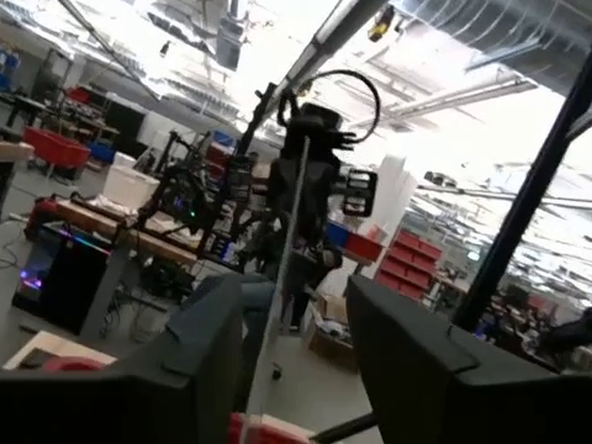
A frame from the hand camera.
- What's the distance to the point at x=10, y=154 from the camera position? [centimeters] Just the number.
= 148.5
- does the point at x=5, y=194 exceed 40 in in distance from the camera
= yes
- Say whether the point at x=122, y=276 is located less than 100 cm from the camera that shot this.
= no
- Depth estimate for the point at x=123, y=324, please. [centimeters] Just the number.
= 261.0
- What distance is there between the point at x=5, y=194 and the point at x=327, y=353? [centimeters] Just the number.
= 294.9
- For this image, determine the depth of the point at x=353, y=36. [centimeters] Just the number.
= 266.6
